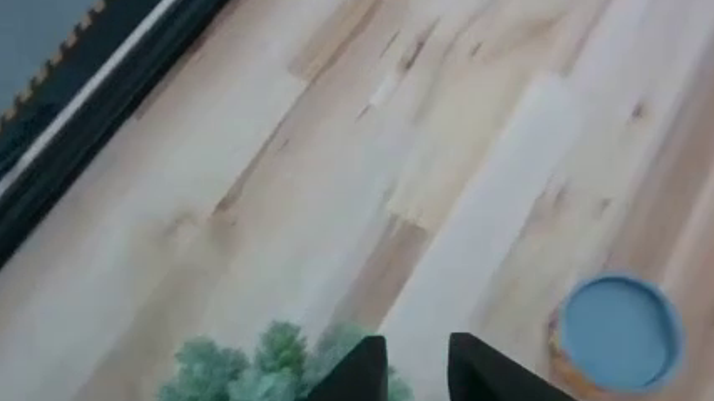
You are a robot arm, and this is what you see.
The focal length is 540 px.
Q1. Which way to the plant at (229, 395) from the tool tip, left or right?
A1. left

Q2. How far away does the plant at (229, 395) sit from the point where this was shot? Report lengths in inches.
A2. roughly 7.7 inches

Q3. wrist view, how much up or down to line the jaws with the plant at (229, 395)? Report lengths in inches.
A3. down 2.2 inches

